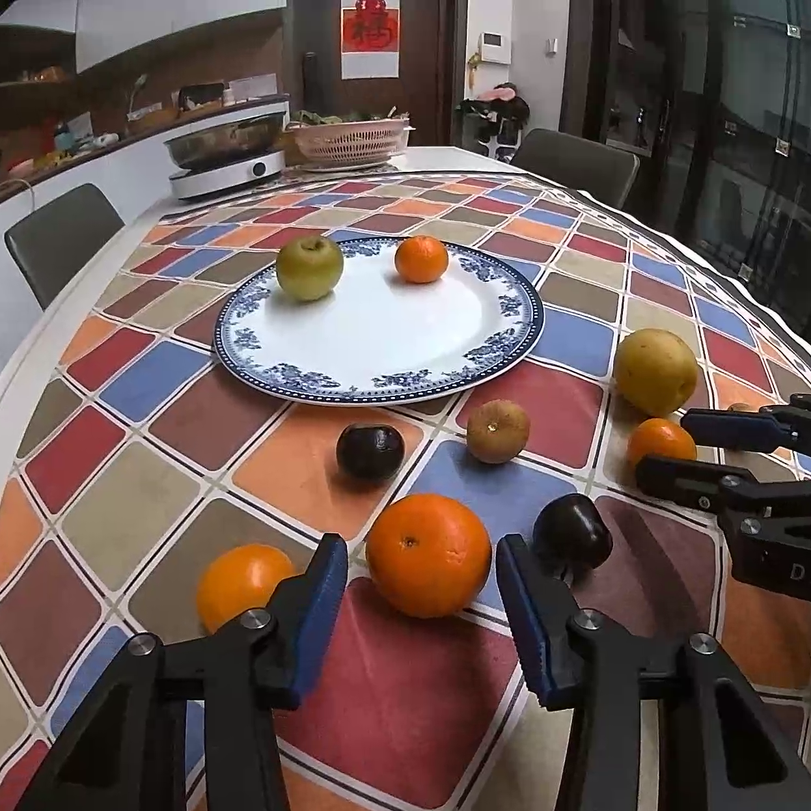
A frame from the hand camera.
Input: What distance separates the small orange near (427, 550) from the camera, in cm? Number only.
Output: 11.4
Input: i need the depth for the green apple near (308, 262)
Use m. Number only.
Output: 0.235
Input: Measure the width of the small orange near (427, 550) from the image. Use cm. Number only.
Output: 4.0
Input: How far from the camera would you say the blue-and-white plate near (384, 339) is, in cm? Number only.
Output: 23.1
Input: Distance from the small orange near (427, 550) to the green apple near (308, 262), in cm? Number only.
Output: 20.6
